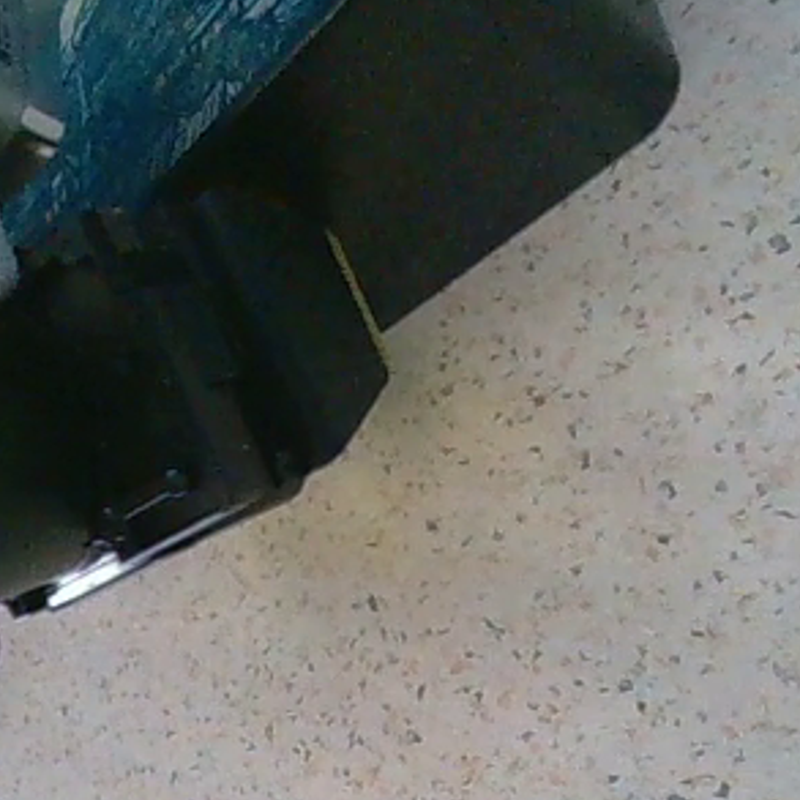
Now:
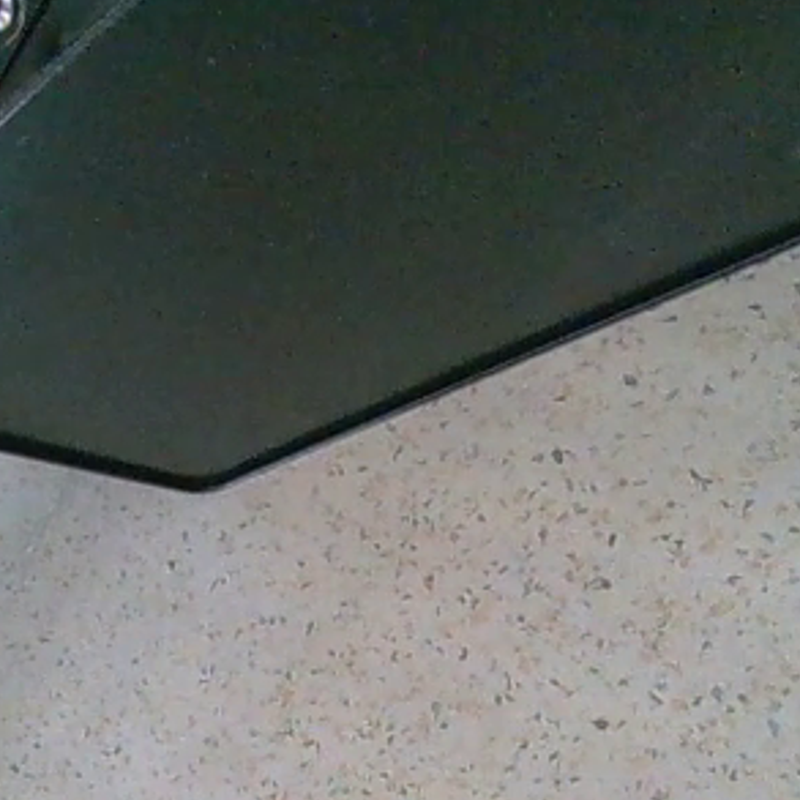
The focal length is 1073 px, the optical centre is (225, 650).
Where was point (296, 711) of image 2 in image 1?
out of view
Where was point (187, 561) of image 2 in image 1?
[76, 706]
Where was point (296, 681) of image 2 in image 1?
out of view
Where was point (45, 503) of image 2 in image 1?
out of view
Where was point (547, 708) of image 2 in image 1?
out of view
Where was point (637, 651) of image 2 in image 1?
out of view
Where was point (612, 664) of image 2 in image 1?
out of view
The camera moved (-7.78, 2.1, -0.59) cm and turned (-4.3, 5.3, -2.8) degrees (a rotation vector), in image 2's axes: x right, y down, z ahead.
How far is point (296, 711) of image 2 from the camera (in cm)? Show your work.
Match in image 1: out of view, so can't triangulate
Estimated depth: about 35.3 cm
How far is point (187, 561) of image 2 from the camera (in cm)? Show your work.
Match in image 1: (76, 706)
Lens distortion: small
With the camera's turn undone = (76, 706) rotated by (4.3, -5.3, 2.8) degrees = (-27, 616)
Disparity in x = -27 - 187 = -214 px
Pixels from centre = -27 - 225 = -252 px
Depth = (focal length * move right - pixels from centre * move ahead) / disparity = (1073 * (-7.78) - (-252) * (-0.59)) / (-214) = (-8347.94 - 148.68) / (-214) = -8496.62 / (-214) = 39.7 cm
